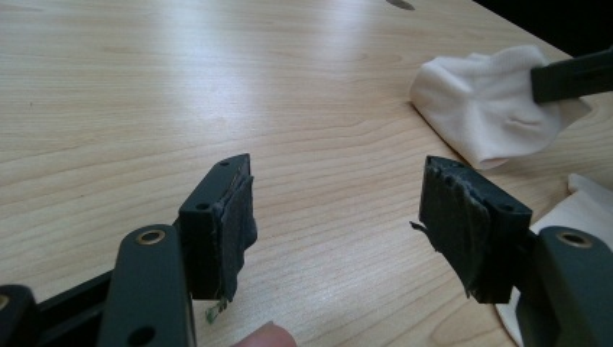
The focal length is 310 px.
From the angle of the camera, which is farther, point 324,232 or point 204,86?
point 204,86

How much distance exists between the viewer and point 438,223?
0.306ft

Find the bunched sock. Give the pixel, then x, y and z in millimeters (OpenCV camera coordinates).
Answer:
[487,101], at (124, -48, 211)

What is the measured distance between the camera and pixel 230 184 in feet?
0.261

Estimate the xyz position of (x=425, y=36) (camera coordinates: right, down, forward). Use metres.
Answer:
(0.149, -0.168, 0.384)

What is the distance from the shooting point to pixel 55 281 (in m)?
0.101

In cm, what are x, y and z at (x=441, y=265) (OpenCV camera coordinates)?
(6.3, 4.3, 14.4)

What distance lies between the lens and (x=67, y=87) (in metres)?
0.166

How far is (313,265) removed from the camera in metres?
0.128

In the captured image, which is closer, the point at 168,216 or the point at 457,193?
the point at 457,193

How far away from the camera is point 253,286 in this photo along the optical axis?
11.6cm

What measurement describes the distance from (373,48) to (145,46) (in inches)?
8.29

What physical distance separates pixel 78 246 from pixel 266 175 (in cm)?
8.1

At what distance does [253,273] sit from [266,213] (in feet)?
0.098

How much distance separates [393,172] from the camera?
184mm

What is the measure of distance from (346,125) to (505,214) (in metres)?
0.145

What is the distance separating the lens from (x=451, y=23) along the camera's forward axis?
46.3cm

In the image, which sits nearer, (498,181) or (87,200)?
(87,200)
